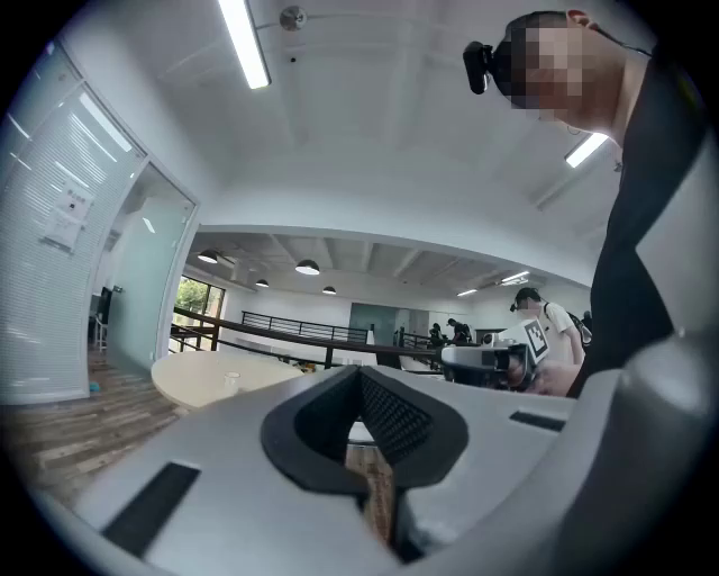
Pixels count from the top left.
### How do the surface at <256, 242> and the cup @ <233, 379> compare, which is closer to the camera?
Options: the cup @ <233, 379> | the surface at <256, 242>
the cup @ <233, 379>

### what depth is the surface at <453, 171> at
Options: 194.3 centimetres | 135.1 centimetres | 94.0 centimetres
194.3 centimetres

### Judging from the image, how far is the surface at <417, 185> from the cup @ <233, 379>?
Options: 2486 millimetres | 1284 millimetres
2486 millimetres

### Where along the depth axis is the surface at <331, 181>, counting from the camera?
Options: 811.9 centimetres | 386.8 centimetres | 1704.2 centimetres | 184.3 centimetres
184.3 centimetres

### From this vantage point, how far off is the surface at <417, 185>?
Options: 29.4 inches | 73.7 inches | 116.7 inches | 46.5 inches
73.7 inches

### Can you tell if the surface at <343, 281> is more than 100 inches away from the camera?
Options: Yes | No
Yes

